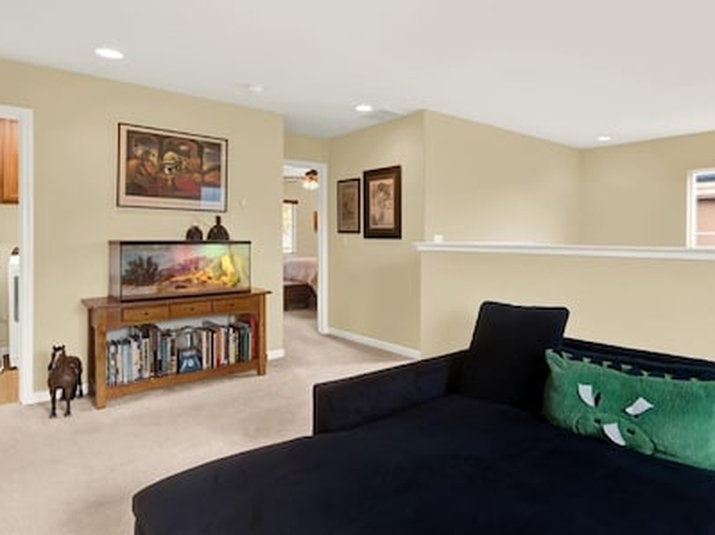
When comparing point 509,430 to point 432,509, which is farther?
point 509,430

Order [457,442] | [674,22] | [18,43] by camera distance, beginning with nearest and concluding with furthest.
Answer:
[457,442]
[674,22]
[18,43]

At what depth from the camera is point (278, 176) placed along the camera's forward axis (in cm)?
488

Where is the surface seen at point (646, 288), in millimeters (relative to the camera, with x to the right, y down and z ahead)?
(1589, 119, 2425)

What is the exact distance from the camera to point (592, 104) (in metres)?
4.08

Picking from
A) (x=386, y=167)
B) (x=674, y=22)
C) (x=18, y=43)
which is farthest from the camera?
(x=386, y=167)

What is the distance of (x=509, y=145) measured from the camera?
208 inches

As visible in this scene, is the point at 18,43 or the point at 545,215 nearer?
the point at 18,43

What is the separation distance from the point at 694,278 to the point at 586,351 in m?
0.85

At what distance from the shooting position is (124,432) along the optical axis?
3.32 metres

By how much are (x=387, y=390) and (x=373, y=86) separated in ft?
8.83

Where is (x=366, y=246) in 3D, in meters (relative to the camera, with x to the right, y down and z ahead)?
(0.14, -0.25, 5.38)

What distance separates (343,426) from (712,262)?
1916mm

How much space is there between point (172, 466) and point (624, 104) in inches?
174

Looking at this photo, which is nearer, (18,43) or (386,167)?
(18,43)

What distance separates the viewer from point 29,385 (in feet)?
13.0

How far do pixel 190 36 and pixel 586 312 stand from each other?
295cm

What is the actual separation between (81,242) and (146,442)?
177cm

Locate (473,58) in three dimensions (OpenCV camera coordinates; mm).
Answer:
(808, -1439, 3112)

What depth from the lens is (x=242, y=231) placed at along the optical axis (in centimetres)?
473

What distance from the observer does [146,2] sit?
2.64 metres

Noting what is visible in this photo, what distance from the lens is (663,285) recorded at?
2.34 metres

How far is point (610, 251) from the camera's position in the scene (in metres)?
2.59
